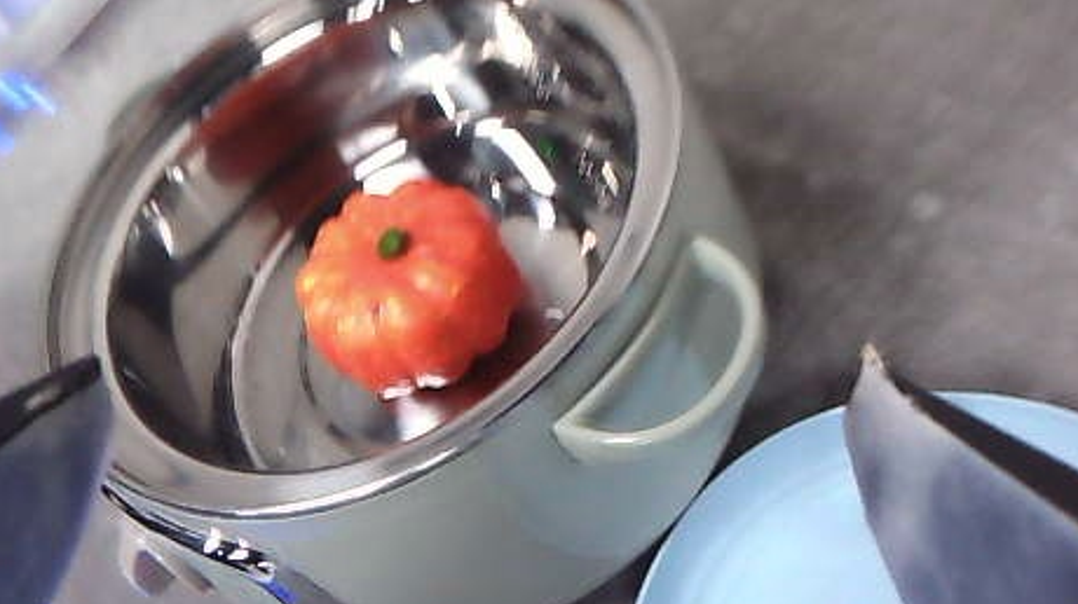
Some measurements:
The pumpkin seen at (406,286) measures 7.8 centimeters across.
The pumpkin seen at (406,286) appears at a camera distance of 36.4 centimeters.
